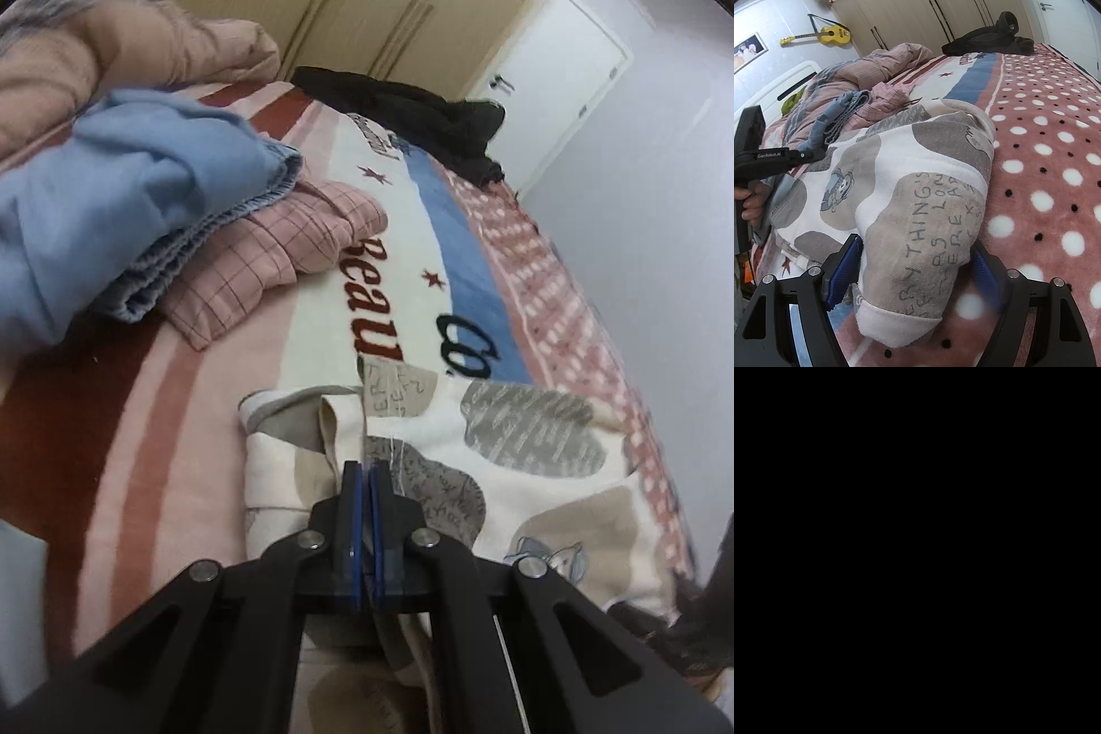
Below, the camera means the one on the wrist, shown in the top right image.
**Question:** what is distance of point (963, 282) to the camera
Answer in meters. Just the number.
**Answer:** 0.098

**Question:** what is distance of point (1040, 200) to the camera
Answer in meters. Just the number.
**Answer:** 0.110

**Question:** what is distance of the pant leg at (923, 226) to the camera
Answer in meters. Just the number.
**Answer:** 0.082

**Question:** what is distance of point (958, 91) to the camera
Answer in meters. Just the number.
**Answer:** 0.332

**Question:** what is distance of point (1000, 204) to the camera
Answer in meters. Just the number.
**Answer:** 0.124

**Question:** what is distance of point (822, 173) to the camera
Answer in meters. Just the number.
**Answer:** 0.205

